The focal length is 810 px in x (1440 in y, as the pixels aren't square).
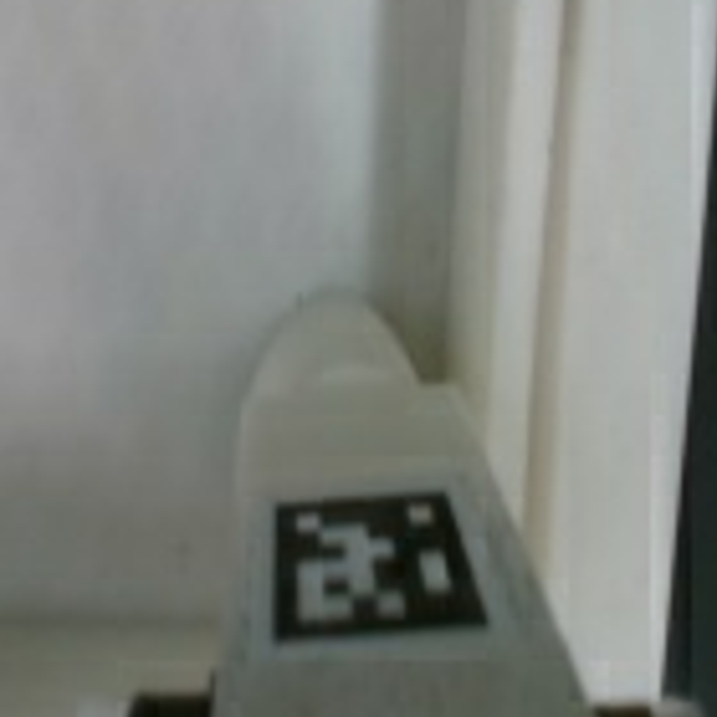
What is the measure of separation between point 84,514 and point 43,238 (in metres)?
0.028

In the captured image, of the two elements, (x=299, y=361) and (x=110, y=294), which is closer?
(x=299, y=361)

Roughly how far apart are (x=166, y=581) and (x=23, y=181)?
4.6cm

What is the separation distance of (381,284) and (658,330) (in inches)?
1.79

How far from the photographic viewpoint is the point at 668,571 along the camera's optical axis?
0.127 meters

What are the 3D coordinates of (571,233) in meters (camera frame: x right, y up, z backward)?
(0.031, 0.010, -0.117)

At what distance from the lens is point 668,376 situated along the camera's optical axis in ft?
0.400

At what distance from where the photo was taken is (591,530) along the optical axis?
0.407 feet

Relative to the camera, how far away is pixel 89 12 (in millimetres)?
129

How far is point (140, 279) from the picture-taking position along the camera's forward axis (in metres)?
0.136

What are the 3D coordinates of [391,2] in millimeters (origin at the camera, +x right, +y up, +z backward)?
(6, 34, -136)

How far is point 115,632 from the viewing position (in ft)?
0.470

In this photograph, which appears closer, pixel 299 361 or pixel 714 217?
pixel 299 361

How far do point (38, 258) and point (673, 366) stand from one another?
101 mm

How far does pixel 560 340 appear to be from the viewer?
0.392 feet

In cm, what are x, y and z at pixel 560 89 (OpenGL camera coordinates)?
(2.8, 2.1, -11.4)

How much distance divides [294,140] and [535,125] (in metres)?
0.042

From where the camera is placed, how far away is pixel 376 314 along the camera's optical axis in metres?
0.140

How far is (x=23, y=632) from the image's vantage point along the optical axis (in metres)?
0.141
